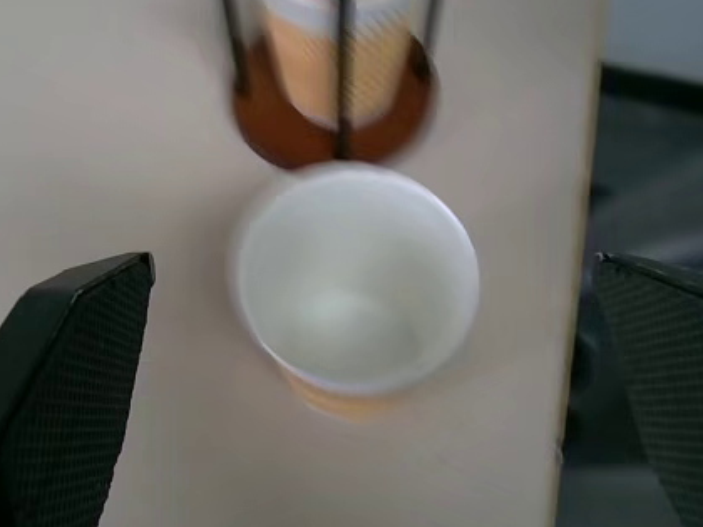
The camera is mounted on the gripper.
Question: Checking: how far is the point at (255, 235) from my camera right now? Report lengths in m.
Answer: about 0.215 m

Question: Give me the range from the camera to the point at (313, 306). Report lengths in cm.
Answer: about 27.8 cm

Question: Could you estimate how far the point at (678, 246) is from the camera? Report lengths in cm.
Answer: about 45.0 cm

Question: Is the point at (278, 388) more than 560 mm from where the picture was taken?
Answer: no

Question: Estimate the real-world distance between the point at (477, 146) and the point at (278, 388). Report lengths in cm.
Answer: about 14.8 cm

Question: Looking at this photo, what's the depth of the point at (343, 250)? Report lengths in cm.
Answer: about 24.5 cm

